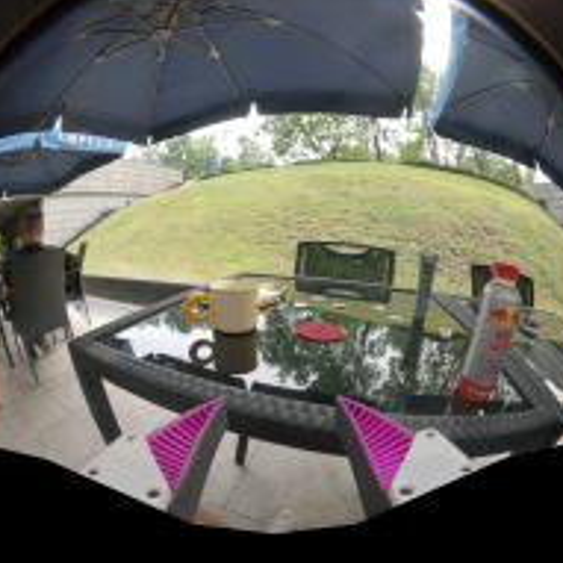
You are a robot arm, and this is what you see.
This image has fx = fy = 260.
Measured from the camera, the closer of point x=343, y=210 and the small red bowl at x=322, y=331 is the small red bowl at x=322, y=331.
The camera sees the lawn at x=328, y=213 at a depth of 398.8 centimeters.
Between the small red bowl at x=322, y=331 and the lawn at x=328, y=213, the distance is 376.9 centimeters.
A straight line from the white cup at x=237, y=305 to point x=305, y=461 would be 85.8 centimeters long.
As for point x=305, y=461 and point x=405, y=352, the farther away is point x=305, y=461.
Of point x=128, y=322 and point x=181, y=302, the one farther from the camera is point x=181, y=302.
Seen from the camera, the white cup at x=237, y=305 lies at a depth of 44.2 centimeters.
